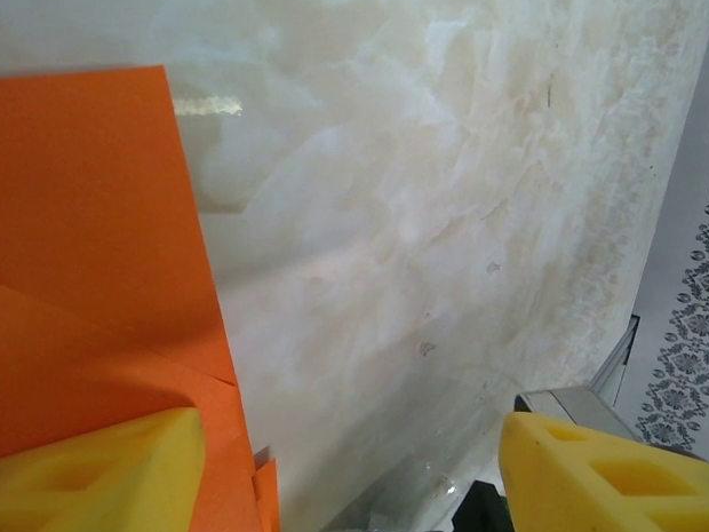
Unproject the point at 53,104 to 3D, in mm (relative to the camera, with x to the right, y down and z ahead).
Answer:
(-44, -23, 64)

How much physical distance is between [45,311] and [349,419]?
0.101 m

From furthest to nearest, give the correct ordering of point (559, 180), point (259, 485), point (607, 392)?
point (607, 392) → point (559, 180) → point (259, 485)

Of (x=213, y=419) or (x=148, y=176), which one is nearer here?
(x=148, y=176)

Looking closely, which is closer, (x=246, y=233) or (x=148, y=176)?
(x=148, y=176)

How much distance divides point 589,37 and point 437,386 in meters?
0.178

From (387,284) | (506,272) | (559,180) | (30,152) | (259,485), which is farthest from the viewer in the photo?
(559,180)

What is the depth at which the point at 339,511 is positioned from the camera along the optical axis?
15.9 cm

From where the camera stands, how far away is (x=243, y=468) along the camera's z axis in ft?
0.367

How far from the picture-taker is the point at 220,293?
3.79 inches

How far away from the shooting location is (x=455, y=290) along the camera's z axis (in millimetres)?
180

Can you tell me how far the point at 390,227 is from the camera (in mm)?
136

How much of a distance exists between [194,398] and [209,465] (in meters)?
0.019

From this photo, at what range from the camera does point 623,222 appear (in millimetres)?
383

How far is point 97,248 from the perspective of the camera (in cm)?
7.3

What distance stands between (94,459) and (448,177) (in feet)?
0.413

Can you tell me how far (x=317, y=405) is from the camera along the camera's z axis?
13.3 centimetres

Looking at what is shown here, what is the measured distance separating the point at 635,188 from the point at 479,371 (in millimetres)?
265

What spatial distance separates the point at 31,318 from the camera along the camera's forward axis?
0.069 metres

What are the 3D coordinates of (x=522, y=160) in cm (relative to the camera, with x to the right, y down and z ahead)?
(7.2, -4.5, 19.4)

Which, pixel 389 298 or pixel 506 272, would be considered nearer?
pixel 389 298

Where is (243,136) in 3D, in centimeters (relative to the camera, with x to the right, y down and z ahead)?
(-2.2, -2.6, 9.0)

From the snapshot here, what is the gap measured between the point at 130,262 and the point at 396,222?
80 millimetres
